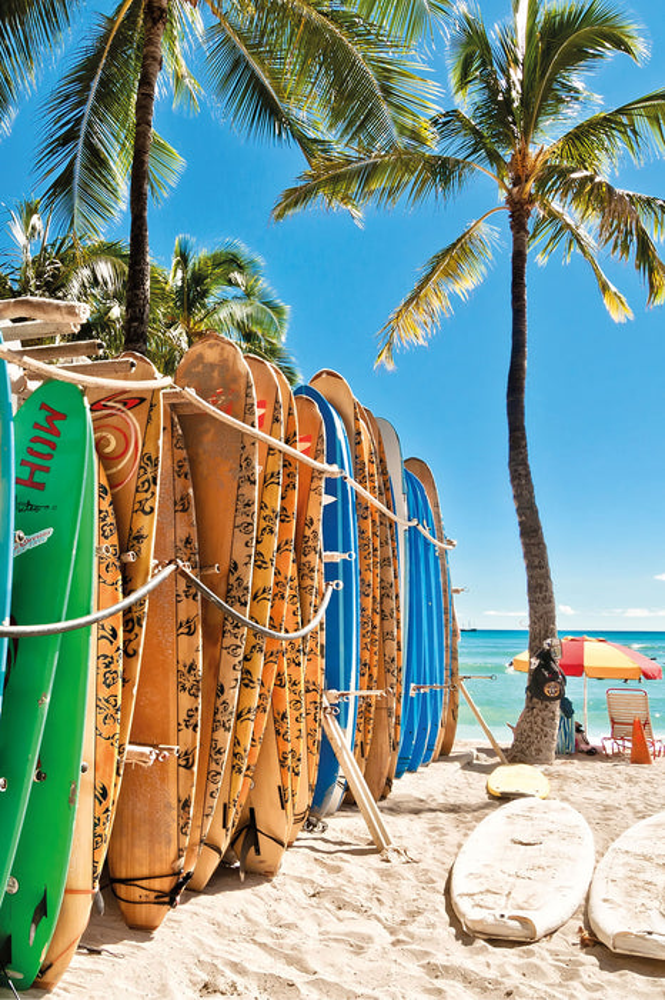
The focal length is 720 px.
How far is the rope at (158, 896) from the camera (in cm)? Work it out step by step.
Edges: (109, 882), (192, 876)
Physical size ≈ 28.3 cm
Size in the image = sqrt((192 - 109)^2 + (882 - 876)^2) = 83 px
Depth = focal length * physical size / size in the image = 720 * 28.3 / 83 = 245.5 cm
